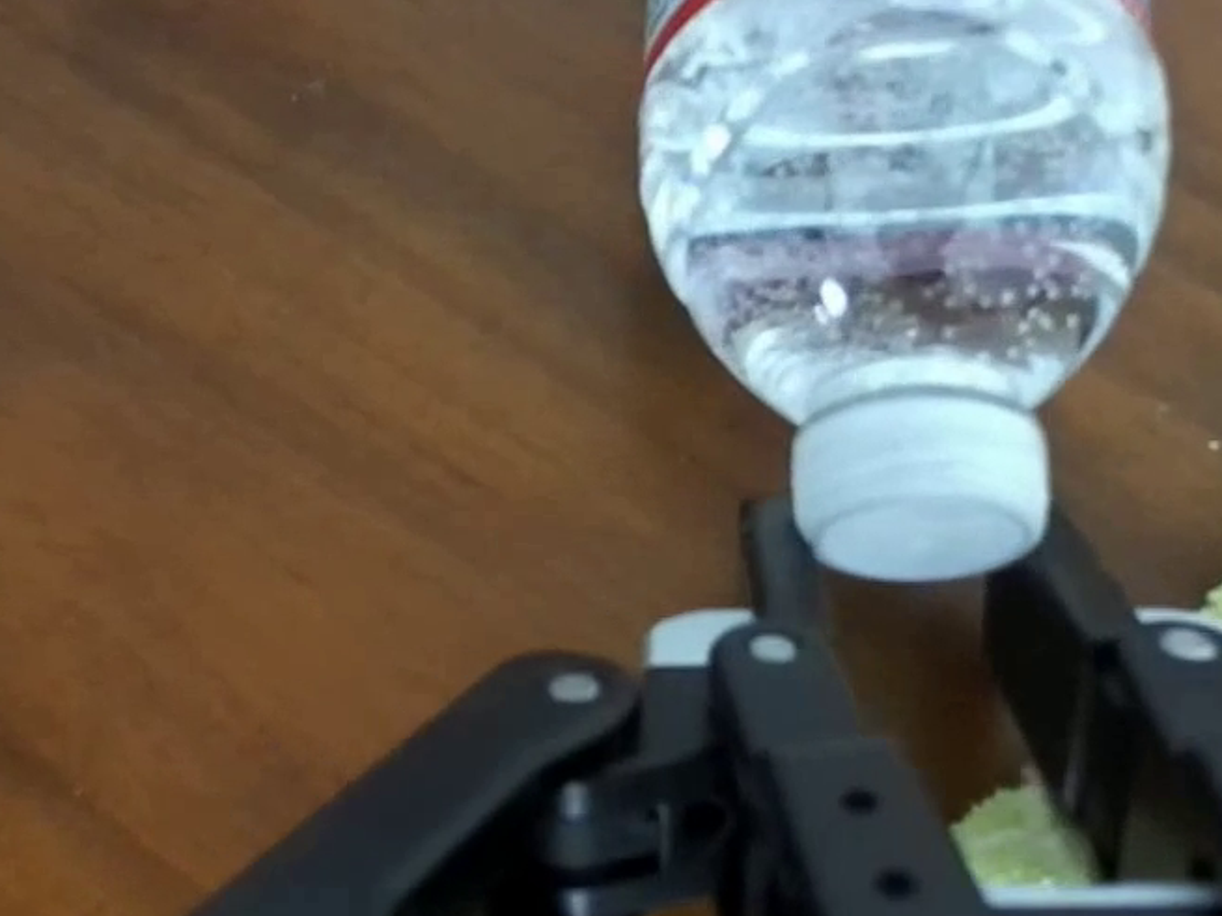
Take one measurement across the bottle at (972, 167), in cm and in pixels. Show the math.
True size ≈ 5.7 cm
Edge pixels: (642, 167), (1166, 167)
Apparent size = 1166 - 642 = 524 px
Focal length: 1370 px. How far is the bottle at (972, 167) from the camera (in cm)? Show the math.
Depth = focal length * true size / apparent size = 1370 * 5.7 / 524 = 14.9 cm
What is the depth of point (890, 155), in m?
0.143
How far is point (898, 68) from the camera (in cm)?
14.2
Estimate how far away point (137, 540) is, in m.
0.181
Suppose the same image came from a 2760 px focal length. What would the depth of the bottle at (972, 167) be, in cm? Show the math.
Depth = focal length * true size / apparent size = 2760 * 5.7 / 524 = 30.0 cm
